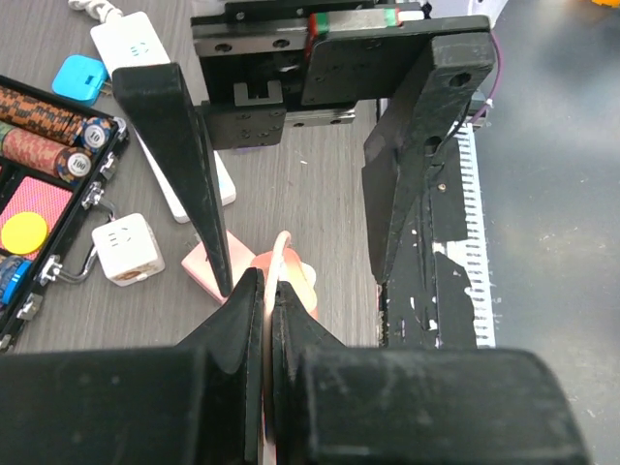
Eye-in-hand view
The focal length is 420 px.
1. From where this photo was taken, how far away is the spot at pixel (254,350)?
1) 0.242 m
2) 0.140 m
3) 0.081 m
3) 0.081 m
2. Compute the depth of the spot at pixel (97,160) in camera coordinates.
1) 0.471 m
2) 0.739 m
1) 0.471 m
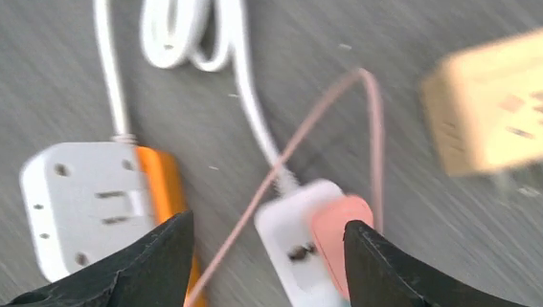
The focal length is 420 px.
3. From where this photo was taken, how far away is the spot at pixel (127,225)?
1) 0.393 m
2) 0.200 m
2) 0.200 m
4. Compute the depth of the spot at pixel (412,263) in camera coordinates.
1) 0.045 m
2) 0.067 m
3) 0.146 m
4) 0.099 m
4) 0.099 m
